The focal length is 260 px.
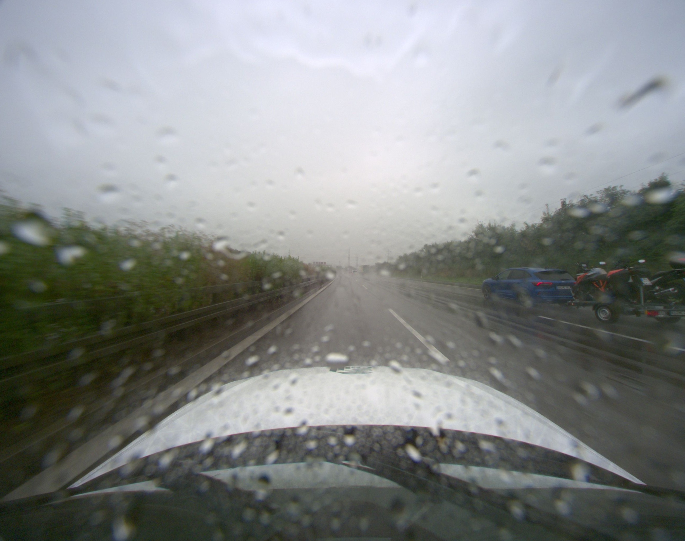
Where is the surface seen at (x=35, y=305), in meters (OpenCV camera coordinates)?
(-3.23, 0.37, 2.65)

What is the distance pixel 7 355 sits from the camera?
7.72 feet

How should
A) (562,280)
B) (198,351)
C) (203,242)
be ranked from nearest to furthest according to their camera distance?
(198,351) → (203,242) → (562,280)

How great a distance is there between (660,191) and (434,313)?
21427mm

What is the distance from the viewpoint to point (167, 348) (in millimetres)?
4480

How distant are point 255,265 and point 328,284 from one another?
20.0m

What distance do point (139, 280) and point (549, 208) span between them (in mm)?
35105

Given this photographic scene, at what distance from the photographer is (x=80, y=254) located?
10.5ft

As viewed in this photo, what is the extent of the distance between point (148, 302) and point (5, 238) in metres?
2.11

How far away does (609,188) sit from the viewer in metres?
20.9

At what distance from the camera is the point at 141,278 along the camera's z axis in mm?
3633

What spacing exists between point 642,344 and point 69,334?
10.9 m

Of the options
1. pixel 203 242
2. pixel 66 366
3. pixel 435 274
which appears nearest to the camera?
pixel 66 366

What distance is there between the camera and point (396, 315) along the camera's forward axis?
8.62 metres

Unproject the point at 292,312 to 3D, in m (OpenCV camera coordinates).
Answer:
(-2.07, 1.63, 9.77)

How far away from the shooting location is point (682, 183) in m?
16.4

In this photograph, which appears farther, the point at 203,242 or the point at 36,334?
the point at 203,242

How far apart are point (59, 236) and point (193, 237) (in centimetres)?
260

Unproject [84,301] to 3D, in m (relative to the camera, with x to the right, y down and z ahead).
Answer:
(-3.28, 0.40, 3.19)

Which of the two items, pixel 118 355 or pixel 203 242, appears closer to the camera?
pixel 118 355

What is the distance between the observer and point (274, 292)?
33.5 feet

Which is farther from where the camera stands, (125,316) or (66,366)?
(125,316)

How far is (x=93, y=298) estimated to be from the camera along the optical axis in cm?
335
